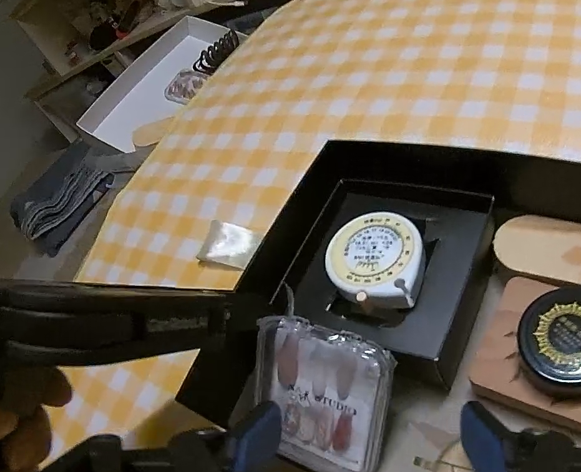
Compared with the surface at (331,92), is the surface at (555,215) closer to the camera?

yes

Calculate the distance from the surface at (555,215) to the surface at (75,20). I need it in metres. Use a full sentence.

The estimated distance from the surface at (75,20) to the surface at (555,215) is 1.454 metres.

What depth would a depth sensor at the camera report for the surface at (453,148)? I need it in metres. Use a full sentence.

The camera's distance to the surface at (453,148) comes out to 0.241 metres.

